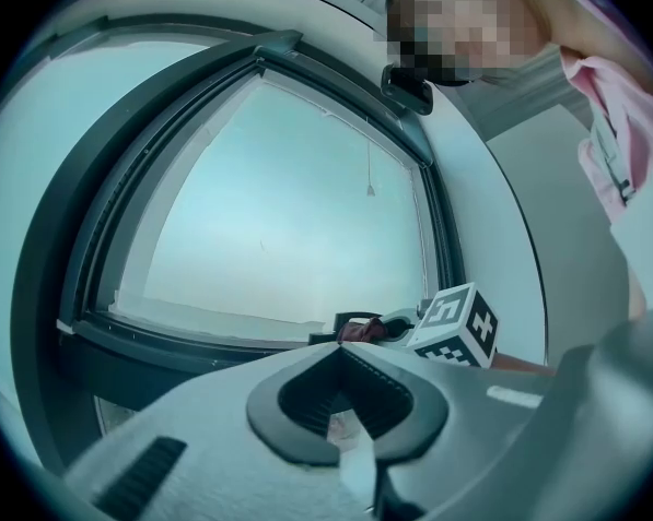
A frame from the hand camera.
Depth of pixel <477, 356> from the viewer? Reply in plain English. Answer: Approximately 10.4 centimetres.
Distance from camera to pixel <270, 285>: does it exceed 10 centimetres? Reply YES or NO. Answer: YES
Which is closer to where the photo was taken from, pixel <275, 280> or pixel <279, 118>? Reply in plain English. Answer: It's pixel <275, 280>.
